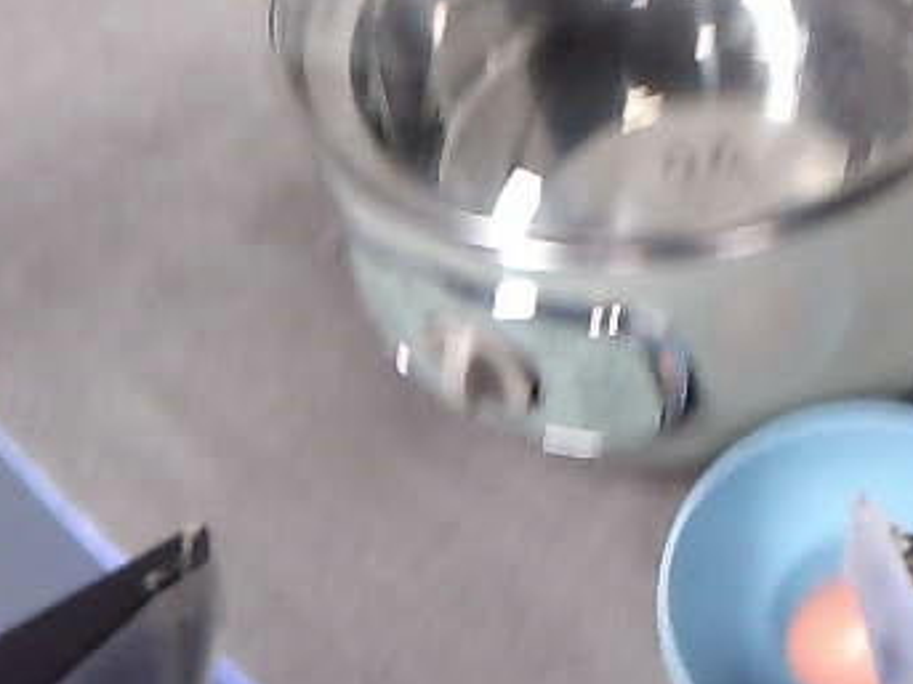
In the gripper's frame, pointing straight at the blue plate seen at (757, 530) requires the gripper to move down.
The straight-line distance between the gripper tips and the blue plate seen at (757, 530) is 10 in.
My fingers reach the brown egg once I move 3 in to the right, 6 in down and 7 in forward.
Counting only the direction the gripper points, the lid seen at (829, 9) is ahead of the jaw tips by 13 in.
